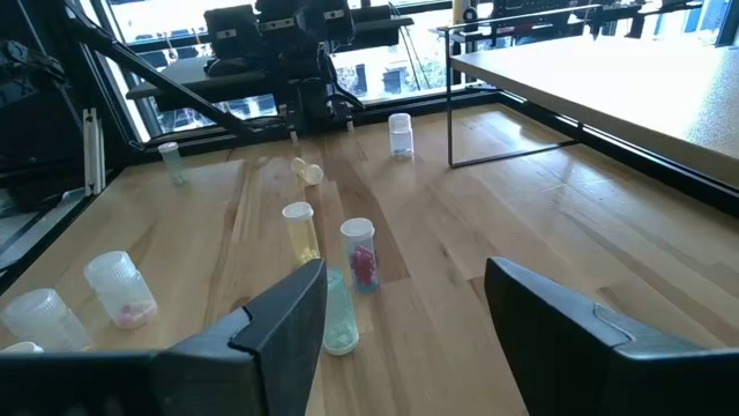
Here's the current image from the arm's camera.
**Determine whether the point at <508, 371> is positioned farther from the camera than the point at <512, 305>.**
yes

**Depth check: is the point at <17, 307> in front of the point at <77, 51> from the camera's point of view?**
yes

**distance from the point at <77, 51> to the point at <508, 371>? Answer in a sentence.**
The real-world distance between the point at <77, 51> and the point at <508, 371> is approximately 740 mm.

**Which has more distance from the camera: the point at <614, 45> or the point at <445, 334>? Answer in a sentence.**
Between the point at <614, 45> and the point at <445, 334>, the one that lies farther from the camera is the point at <614, 45>.

**Give me the range from the camera to the point at <592, 105>. Answer in a sentence.**
Looking through the camera, the point at <592, 105> is about 242 mm away.

